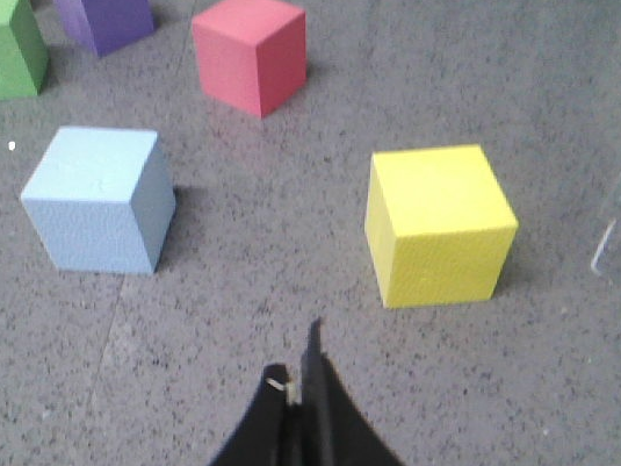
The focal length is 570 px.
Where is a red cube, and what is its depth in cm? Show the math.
Location: (250, 36)
Opposite edges: (196, 53), (305, 53)
Span in pixels = 305 - 196 = 109 px
Physical span ≈ 8.4 cm
Distance from the camera = focal length * physical span / span in pixels = 570 * 8.4 / 109 = 43.9 cm
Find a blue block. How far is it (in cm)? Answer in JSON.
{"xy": [98, 198], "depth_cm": 30.1}
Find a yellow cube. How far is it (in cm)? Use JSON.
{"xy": [440, 222], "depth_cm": 27.8}
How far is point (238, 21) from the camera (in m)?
0.418
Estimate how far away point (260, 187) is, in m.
0.388
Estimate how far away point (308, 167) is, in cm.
40.0
